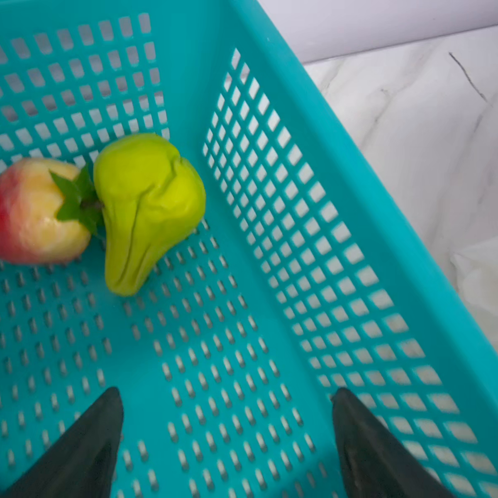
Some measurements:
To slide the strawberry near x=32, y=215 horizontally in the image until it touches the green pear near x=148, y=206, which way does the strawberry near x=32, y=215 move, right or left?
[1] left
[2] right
[2]
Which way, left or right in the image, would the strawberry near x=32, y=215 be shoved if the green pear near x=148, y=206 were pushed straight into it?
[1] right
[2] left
[2]
